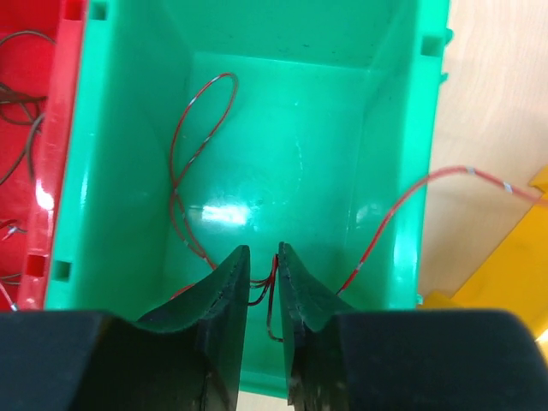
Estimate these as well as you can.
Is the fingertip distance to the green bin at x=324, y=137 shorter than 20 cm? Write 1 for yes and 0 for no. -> 1
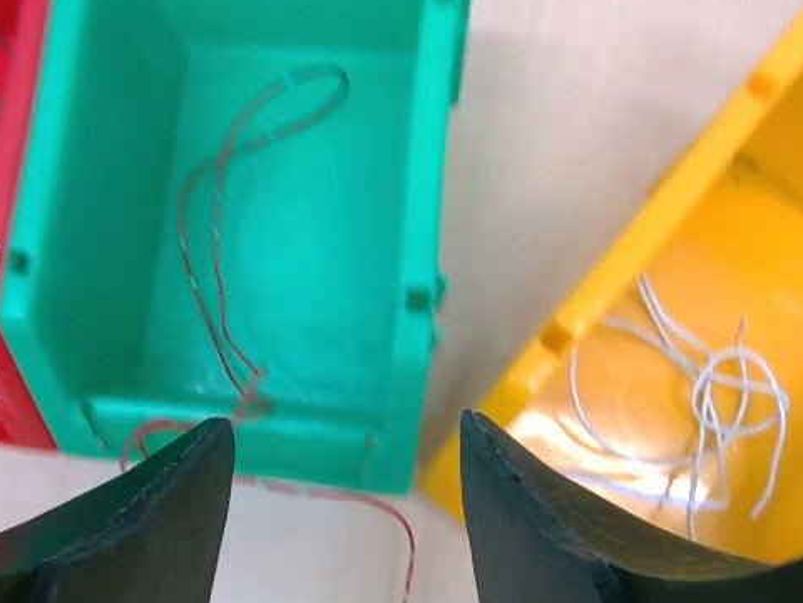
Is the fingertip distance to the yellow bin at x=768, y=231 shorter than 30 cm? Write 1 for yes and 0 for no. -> 1
